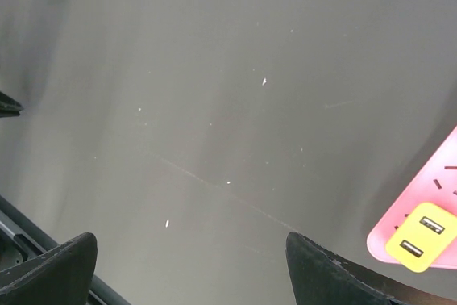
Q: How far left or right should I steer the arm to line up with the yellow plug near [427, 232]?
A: Right: 14.0 centimetres
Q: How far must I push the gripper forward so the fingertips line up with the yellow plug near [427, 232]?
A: 2.2 centimetres
